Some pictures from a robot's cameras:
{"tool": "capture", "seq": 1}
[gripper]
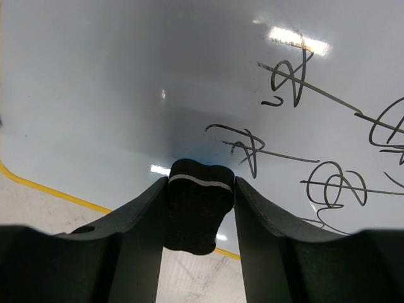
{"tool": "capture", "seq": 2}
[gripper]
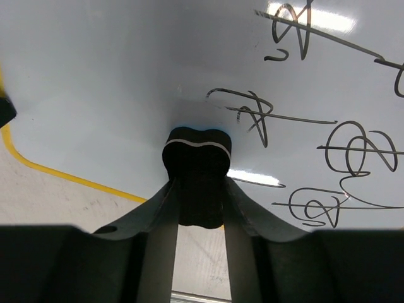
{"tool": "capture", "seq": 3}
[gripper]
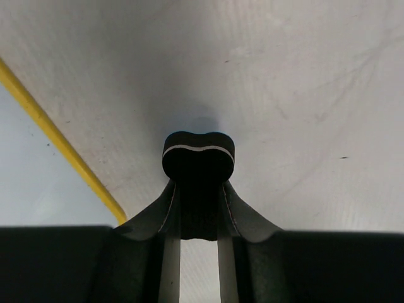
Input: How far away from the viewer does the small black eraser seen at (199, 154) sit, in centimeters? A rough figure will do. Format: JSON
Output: {"answer_cm": 13}
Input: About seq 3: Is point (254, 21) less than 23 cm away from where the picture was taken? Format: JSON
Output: {"answer": true}
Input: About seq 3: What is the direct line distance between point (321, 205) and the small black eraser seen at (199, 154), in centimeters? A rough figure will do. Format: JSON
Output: {"answer_cm": 13}
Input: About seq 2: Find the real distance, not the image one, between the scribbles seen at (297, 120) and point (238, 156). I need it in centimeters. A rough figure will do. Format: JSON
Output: {"answer_cm": 4}
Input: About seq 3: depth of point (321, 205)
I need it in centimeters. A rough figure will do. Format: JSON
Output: {"answer_cm": 20}
